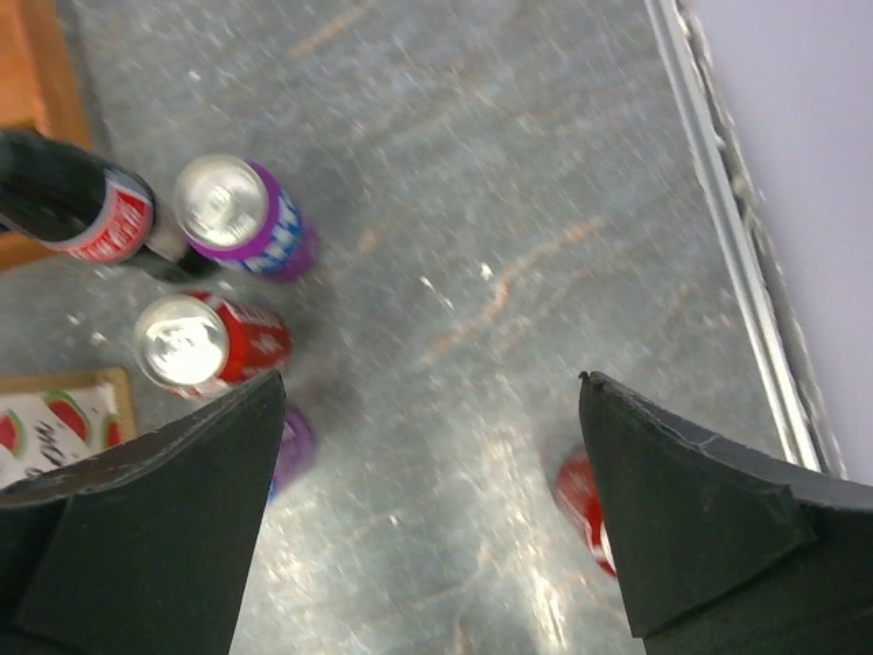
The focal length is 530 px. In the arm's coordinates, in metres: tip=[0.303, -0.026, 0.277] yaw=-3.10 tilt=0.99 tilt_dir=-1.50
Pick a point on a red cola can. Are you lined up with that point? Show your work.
Red cola can: pixel (201, 341)
Where the gripper would land, going straight down: (446, 384)
Gap right in the image ≈ -0.139 m
Gap up in the image ≈ 0.025 m
Image right, in the arm's axes = (cos(yaw), sin(yaw)) = (cos(-3.10), sin(-3.10)) = (-0.999, -0.042)
Image up, in the arm's axes = (-sin(yaw), cos(yaw)) = (0.042, -0.999)
Move = gap right · image right + gap up · image up = -0.139 · (-0.999, -0.042) + 0.025 · (0.042, -0.999) = (0.140, -0.019) m
Target = tip + move = (0.303, -0.026) + (0.140, -0.019) = (0.443, -0.045) m
Distance to move = √(0.140² + (-0.019)²) = 0.141 m
Lined up (within 0.02 m)? 0.141 ≥ 0.02, so no
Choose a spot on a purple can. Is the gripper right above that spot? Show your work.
Purple can: pixel (238, 217)
Where the gripper would land, going straight down: (446, 384)
Gap right in the image ≈ -0.119 m
Gap up in the image ≈ 0.097 m
Image right, in the arm's axes = (cos(yaw), sin(yaw)) = (cos(-3.10), sin(-3.10)) = (-0.999, -0.042)
Image up, in the arm's axes = (-sin(yaw), cos(yaw)) = (0.042, -0.999)
Move = gap right · image right + gap up · image up = -0.119 · (-0.999, -0.042) + 0.097 · (0.042, -0.999) = (0.123, -0.092) m
Target = tip + move = (0.303, -0.026) + (0.123, -0.092) = (0.426, -0.118) m
Distance to move = √(0.123² + (-0.092)²) = 0.154 m
Lined up (within 0.02 m)? 0.154 ≥ 0.02, so no
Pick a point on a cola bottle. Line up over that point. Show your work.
Cola bottle: pixel (92, 210)
Where the gripper would land, going straight down: (446, 384)
Gap right in the image ≈ -0.182 m
Gap up in the image ≈ 0.091 m
Image right, in the arm's axes = (cos(yaw), sin(yaw)) = (cos(-3.10), sin(-3.10)) = (-0.999, -0.042)
Image up, in the arm's axes = (-sin(yaw), cos(yaw)) = (0.042, -0.999)
Move = gap right · image right + gap up · image up = -0.182 · (-0.999, -0.042) + 0.091 · (0.042, -0.999) = (0.186, -0.083) m
Target = tip + move = (0.303, -0.026) + (0.186, -0.083) = (0.489, -0.109) m
Distance to move = √(0.186² + (-0.083)²) = 0.204 m
Lined up before the move (within 0.02 m)? 0.204 ≥ 0.02, so no
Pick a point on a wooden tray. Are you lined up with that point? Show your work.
Wooden tray: pixel (37, 81)
Where the gripper would land, going straight down: (446, 384)
Gap right in the image ≈ -0.300 m
Gap up in the image ≈ 0.223 m
Image right, in the arm's axes = (cos(yaw), sin(yaw)) = (cos(-3.10), sin(-3.10)) = (-0.999, -0.042)
Image up, in the arm's axes = (-sin(yaw), cos(yaw)) = (0.042, -0.999)
Move = gap right · image right + gap up · image up = -0.300 · (-0.999, -0.042) + 0.223 · (0.042, -0.999) = (0.309, -0.210) m
Target = tip + move = (0.303, -0.026) + (0.309, -0.210) = (0.612, -0.236) m
Distance to move = √(0.309² + (-0.210)²) = 0.374 m
Lined up (within 0.02 m)? 0.374 ≥ 0.02, so no
